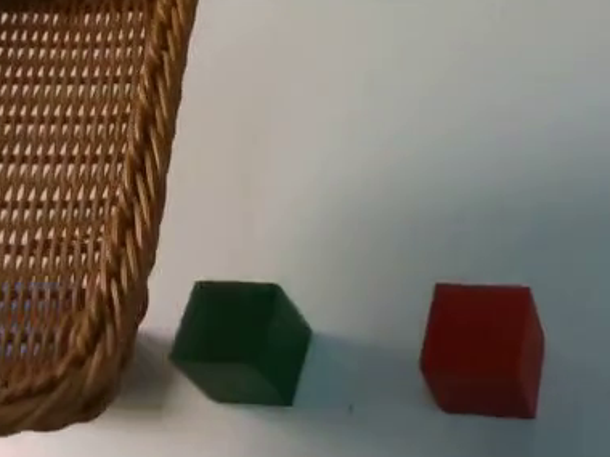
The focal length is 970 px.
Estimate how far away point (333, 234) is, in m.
0.58
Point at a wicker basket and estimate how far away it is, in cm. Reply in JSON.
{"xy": [61, 37], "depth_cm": 44.4}
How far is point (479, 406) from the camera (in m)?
0.49
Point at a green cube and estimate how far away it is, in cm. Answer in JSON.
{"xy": [243, 339], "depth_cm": 49.2}
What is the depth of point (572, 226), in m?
0.55
